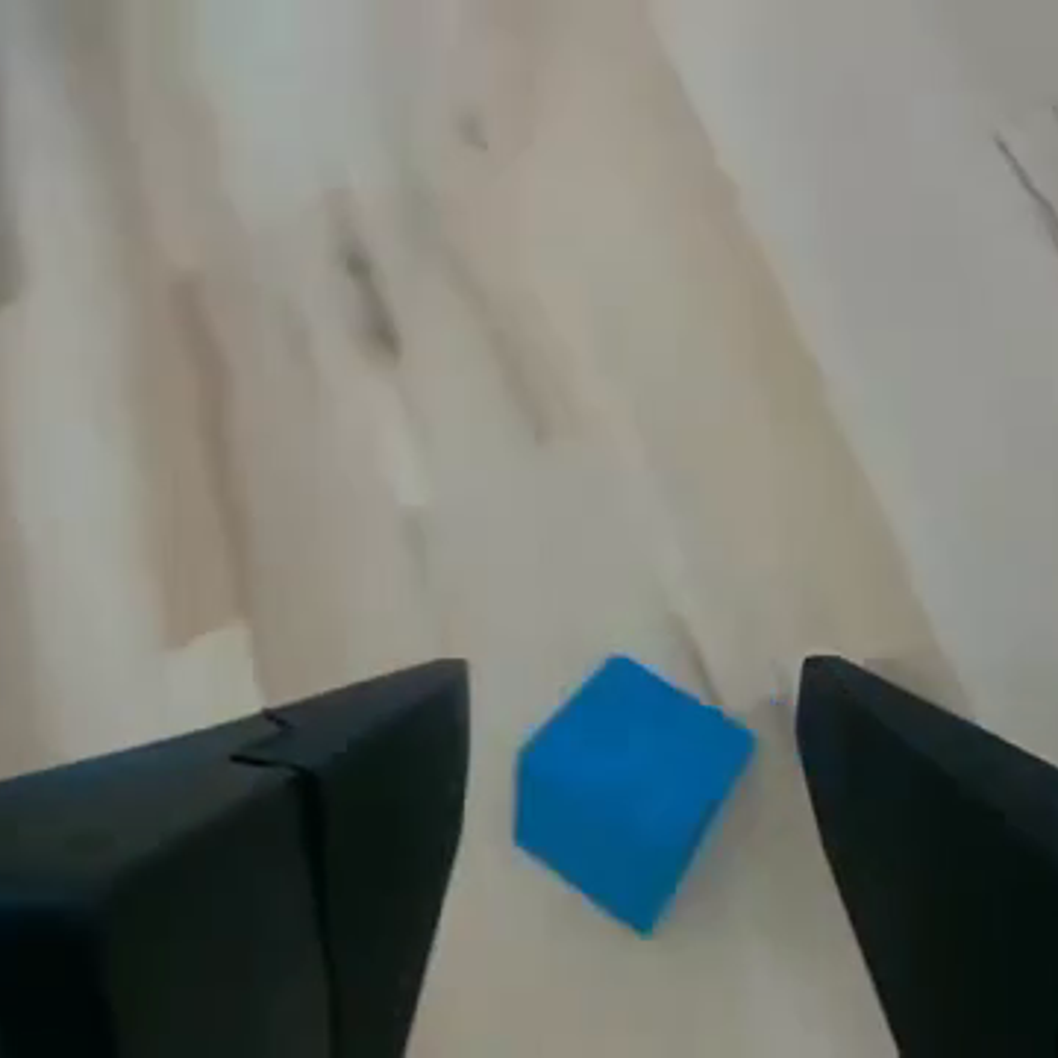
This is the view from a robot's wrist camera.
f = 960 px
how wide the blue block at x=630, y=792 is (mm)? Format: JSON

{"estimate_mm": 34}

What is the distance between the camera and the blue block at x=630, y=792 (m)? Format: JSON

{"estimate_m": 0.157}

